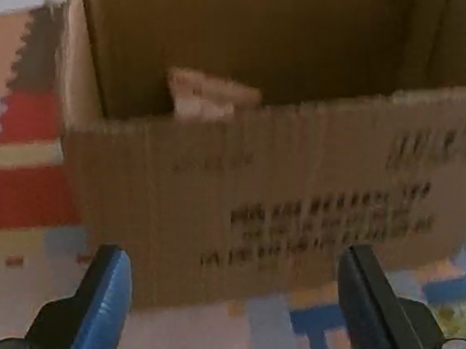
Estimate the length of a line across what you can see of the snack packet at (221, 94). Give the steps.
True size ≈ 6.1 cm
Opposite edges: (169, 94), (260, 94)
Apparent size = 260 - 169 = 91 px
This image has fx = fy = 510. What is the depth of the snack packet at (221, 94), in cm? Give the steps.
Depth = focal length × true size / apparent size = 510 × 6.1 / 91 = 34.2 cm
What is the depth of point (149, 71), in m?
0.332
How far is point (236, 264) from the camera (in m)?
0.254
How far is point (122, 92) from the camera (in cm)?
33.8
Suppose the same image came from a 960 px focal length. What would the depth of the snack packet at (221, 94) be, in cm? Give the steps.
Depth = focal length × true size / apparent size = 960 × 6.1 / 91 = 64.4 cm
